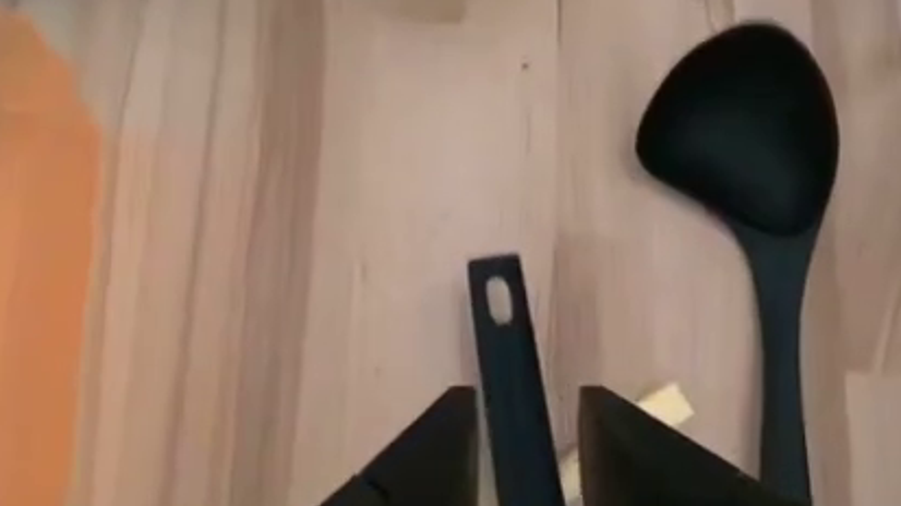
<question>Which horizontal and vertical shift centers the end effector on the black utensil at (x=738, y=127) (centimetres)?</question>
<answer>The move is 10.8 cm right and 2.2 cm up.</answer>
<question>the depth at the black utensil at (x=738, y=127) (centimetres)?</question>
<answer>Depth: 30.7 cm.</answer>
